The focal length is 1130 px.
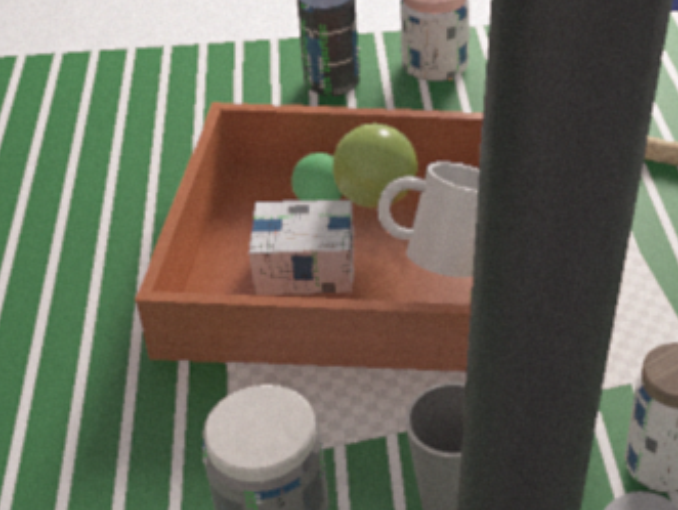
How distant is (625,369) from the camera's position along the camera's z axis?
3.315 ft

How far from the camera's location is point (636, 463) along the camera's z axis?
2.972 ft

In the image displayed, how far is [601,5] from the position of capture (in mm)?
320

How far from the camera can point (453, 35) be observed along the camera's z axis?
133.0 cm

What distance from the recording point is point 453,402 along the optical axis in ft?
2.911

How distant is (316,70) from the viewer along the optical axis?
52.56 inches

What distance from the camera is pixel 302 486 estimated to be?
33.65 inches

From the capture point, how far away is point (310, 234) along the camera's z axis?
1.087 m

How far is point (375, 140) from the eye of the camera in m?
1.080
